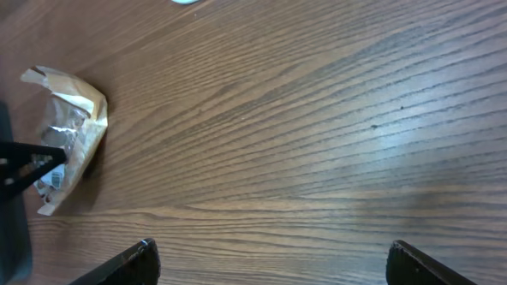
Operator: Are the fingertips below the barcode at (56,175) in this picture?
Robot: Yes.
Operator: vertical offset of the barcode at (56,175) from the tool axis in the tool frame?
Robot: Down 101 millimeters.
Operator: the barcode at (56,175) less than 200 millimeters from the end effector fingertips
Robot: No.
